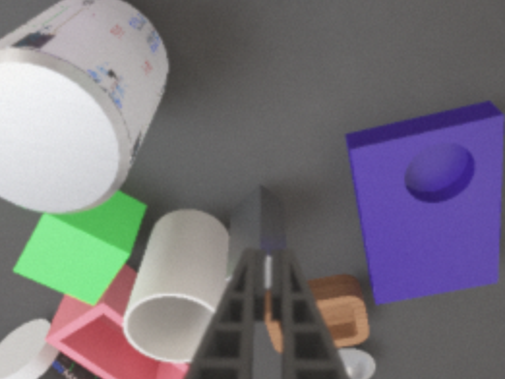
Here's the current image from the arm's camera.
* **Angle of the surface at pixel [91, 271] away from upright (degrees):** 90
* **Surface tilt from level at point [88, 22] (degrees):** 90
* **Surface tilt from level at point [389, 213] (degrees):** 0
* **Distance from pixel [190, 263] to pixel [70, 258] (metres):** 0.075
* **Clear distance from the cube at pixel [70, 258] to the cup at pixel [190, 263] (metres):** 0.012
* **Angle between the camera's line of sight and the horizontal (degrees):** 58
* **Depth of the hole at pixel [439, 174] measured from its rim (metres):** 0.014
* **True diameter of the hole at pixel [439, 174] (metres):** 0.044
